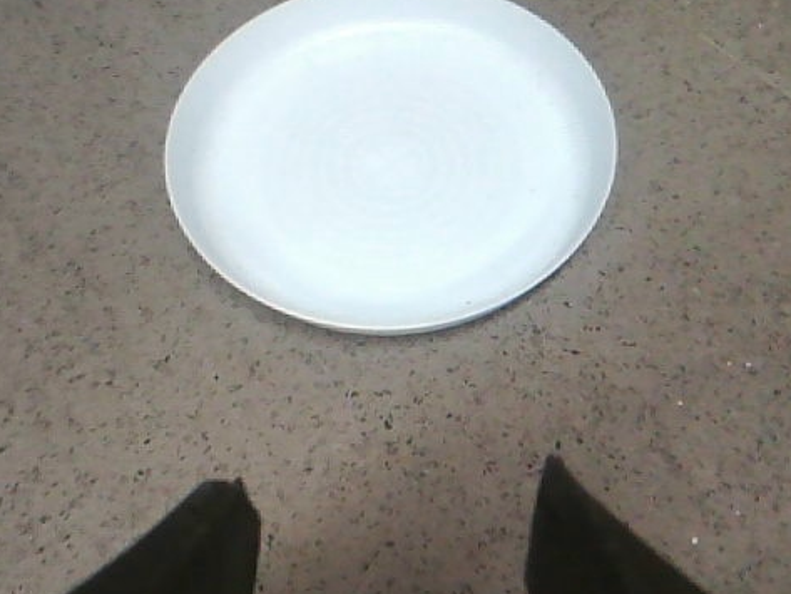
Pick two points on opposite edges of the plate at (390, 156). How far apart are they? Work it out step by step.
True size: about 18.0 cm
Edges: (166, 161), (614, 161)
Size in pixels = 614 - 166 = 448 px
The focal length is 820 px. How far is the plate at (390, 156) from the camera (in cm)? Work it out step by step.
Distance from the camera = focal length * true size / size in pixels = 820 * 18.0 / 448 = 32.9 cm
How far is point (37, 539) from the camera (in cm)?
28.7
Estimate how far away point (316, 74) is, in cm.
37.1
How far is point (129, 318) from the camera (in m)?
0.33
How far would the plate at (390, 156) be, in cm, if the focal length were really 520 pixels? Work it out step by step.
Distance from the camera = focal length * true size / size in pixels = 520 * 18.0 / 448 = 20.9 cm
